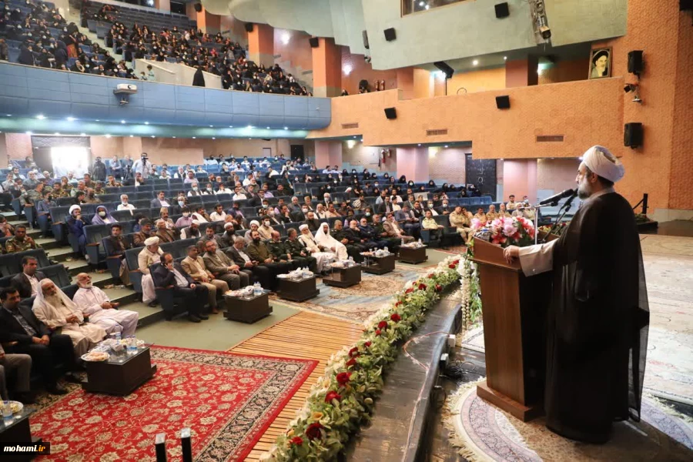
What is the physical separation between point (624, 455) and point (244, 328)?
184 inches

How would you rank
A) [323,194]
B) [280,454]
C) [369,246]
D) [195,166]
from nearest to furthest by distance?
[280,454] < [369,246] < [323,194] < [195,166]

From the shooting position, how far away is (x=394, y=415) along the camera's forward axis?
2686 mm

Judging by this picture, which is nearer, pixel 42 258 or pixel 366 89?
pixel 42 258

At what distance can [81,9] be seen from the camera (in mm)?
21984

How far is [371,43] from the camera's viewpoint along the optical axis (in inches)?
687

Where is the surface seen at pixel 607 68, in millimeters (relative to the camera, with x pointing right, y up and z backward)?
(7051, 4406, -12602)

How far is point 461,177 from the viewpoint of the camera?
20609mm

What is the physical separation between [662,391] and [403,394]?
1.62 m

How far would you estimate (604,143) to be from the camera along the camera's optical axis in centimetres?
1266

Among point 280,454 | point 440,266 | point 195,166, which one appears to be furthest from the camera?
point 195,166

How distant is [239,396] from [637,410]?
3091mm

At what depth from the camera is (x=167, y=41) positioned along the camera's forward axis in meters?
19.3

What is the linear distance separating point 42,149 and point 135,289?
13.5 metres

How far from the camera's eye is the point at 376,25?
16.9 m

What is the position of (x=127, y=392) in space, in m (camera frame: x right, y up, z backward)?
(-1.99, -1.46, -4.22)

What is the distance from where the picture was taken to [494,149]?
15.2 m

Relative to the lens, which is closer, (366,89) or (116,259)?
(116,259)

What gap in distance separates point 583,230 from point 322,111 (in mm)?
18924

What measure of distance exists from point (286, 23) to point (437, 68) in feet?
25.7

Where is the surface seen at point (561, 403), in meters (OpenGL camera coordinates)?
(1.08, -0.87, -2.34)

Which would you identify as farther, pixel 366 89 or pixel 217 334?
pixel 366 89

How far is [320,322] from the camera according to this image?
6246mm
